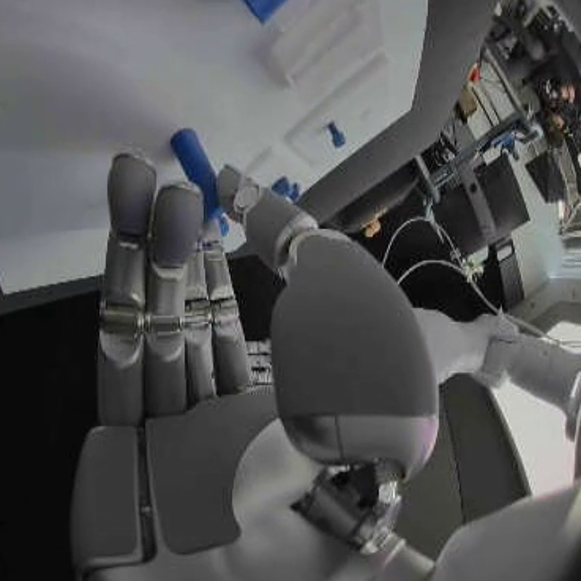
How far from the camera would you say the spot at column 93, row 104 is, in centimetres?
Its depth is about 5.7cm.

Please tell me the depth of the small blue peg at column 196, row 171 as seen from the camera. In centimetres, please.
That's 10.7cm.

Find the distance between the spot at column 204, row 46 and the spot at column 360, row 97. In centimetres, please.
I'd say 15.3cm.

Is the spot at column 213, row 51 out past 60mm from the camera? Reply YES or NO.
YES

